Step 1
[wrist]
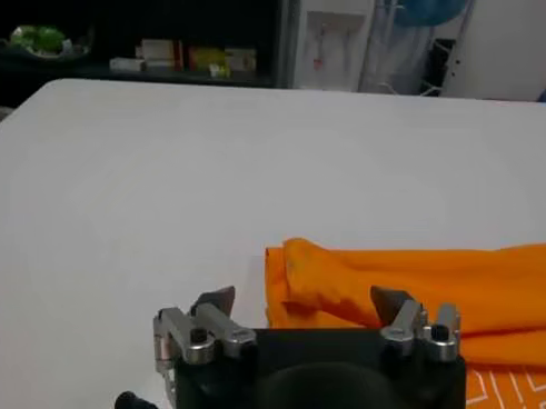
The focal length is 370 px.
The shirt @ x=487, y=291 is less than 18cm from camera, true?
nope
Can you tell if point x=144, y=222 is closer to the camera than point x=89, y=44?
yep
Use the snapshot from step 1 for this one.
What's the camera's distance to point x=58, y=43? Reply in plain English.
Point x=58, y=43 sits 150.8cm from the camera.
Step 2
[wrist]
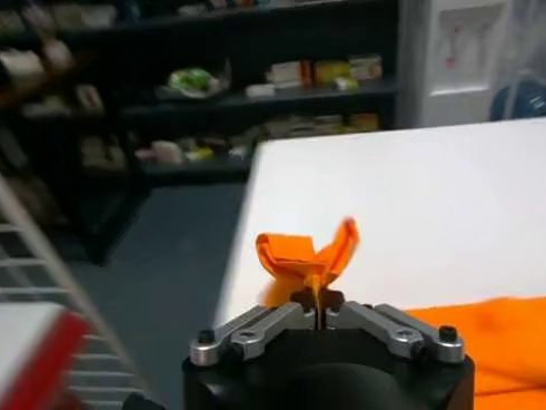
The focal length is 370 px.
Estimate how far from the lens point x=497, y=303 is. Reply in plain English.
Seen from the camera, point x=497, y=303 lies at a depth of 32.5cm.
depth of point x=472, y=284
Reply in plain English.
The camera depth at point x=472, y=284 is 35.1cm.
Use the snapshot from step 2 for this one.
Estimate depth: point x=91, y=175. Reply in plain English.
Relative to the camera, point x=91, y=175 sits at a depth of 214.8cm.
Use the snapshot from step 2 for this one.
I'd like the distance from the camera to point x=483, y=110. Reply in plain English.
Relative to the camera, point x=483, y=110 sits at a depth of 153.4cm.
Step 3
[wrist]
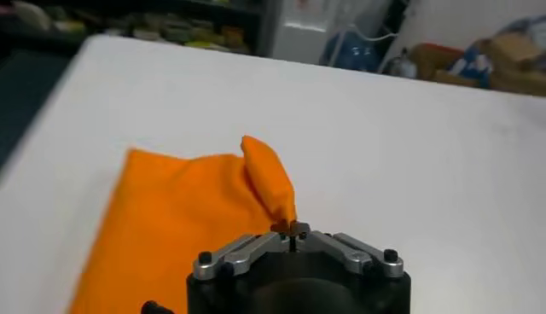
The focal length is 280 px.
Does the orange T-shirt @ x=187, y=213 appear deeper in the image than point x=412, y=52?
nope
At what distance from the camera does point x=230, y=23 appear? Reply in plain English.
The estimated depth of point x=230, y=23 from the camera is 176.4cm.
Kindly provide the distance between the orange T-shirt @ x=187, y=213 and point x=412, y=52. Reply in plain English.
From the orange T-shirt @ x=187, y=213 to point x=412, y=52 it is 227.2cm.
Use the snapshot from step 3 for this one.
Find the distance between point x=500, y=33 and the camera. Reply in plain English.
Relative to the camera, point x=500, y=33 sits at a depth of 204.5cm.
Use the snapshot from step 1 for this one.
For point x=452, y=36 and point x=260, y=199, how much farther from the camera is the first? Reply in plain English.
Taking point x=260, y=199 as the reference, point x=452, y=36 is farther away by 148.1cm.
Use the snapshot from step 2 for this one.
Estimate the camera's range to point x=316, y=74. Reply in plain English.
Point x=316, y=74 lies at roughly 178.8cm from the camera.
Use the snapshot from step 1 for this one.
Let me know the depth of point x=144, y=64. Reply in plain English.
The distance between the lens and point x=144, y=64 is 166.4cm.
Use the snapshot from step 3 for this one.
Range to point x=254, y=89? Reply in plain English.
As far as I can tell, point x=254, y=89 is 51.1cm from the camera.
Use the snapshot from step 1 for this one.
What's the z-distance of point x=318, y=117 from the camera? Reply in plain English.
As far as I can tell, point x=318, y=117 is 53.8cm from the camera.
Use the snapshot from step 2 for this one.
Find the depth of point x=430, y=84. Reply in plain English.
Point x=430, y=84 is at a depth of 149.9cm.
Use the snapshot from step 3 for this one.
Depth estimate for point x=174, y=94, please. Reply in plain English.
In camera coordinates, point x=174, y=94 has a depth of 45.6cm.
